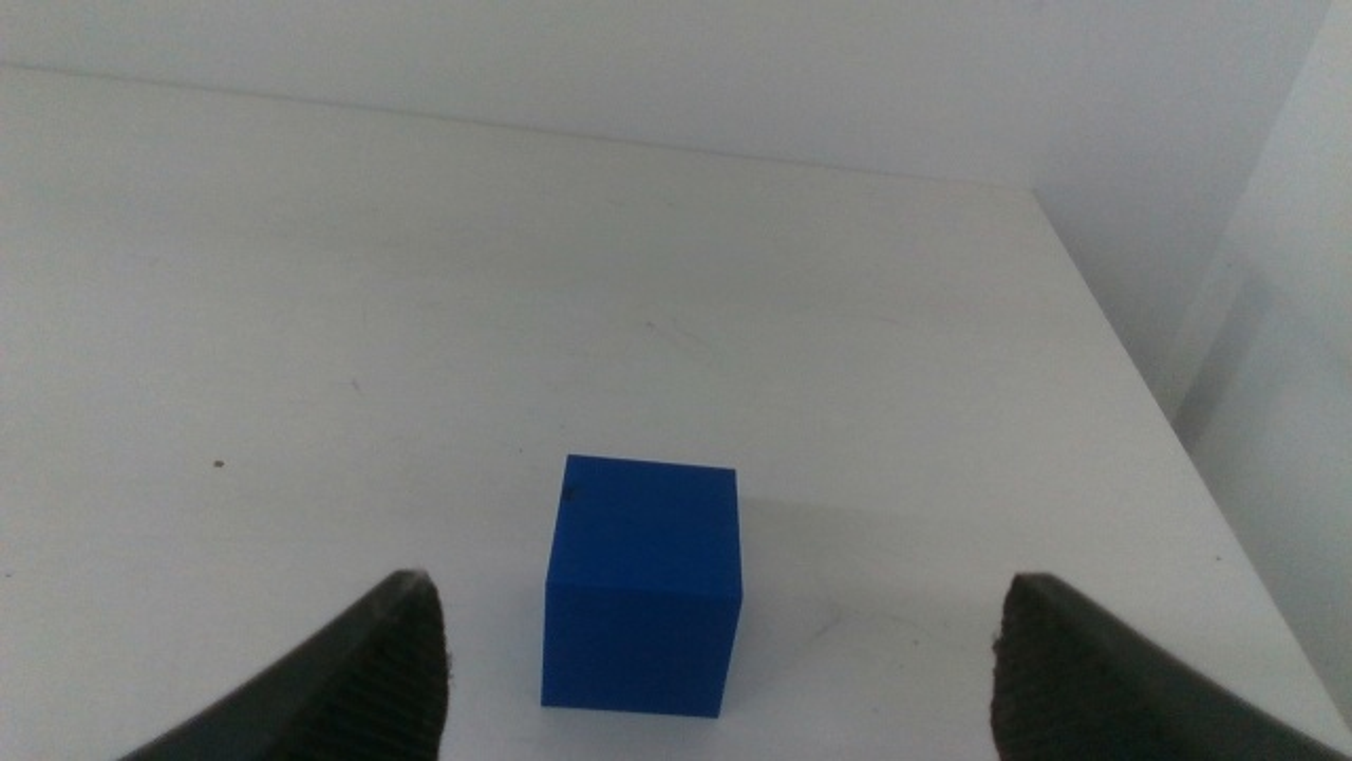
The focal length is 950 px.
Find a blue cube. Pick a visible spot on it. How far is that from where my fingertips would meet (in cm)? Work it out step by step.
Where the fingertips would meet: pixel (721, 643), depth ≈ 11.9 cm
Blue cube: pixel (645, 559), depth ≈ 24.4 cm
Forward = object depth - fingertip depth = 24.4 - 11.9 = 12.5 cm
Right of the fingertips ≈ -1.2 cm
Down from the fingertips ≈ 1.2 cm
Straight-line distance = √(forward² + right² + down²) = √(12.5² + (-1.2)² + 1.2²) = 12.6 cm
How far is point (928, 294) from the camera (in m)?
0.49
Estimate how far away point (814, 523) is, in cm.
33.9
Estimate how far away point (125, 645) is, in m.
0.27
